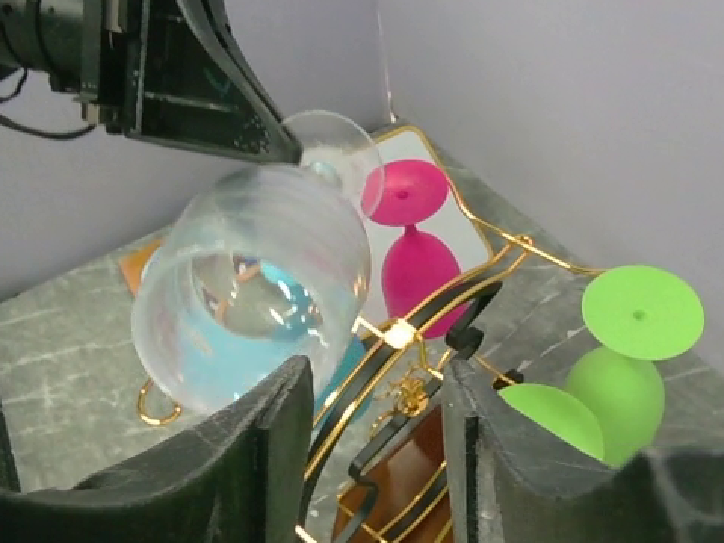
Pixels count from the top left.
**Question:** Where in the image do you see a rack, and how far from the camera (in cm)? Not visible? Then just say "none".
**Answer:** (407, 377), 40.3 centimetres

